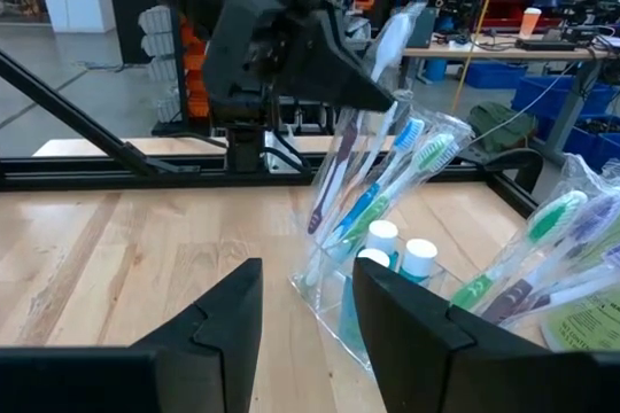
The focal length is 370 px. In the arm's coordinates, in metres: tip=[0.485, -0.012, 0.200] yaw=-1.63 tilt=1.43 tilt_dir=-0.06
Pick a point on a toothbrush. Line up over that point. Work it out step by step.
Toothbrush: at (551, 219)
Where the gripper would land: below the image
Error right in the image ≈ 0.121 m
Error up in the image ≈ 0.062 m
Image right, in the arm's axes = (cos(yaw), sin(yaw)) = (cos(-1.63), sin(-1.63)) = (-0.059, -0.998)
Image up, in the arm's axes = (-sin(yaw), cos(yaw)) = (0.998, -0.059)
Move = error right × image right + error up × image up = 0.121 × (-0.059, -0.998) + 0.062 × (0.998, -0.059) = (0.055, -0.124) m
New position = tip + move = (0.485, -0.012) + (0.055, -0.124) = (0.540, -0.136) m
Length of the move = √(0.055² + (-0.124)²) = 0.136 m
Lined up before moving (within 0.02 m)? 0.136 ≥ 0.02, so no
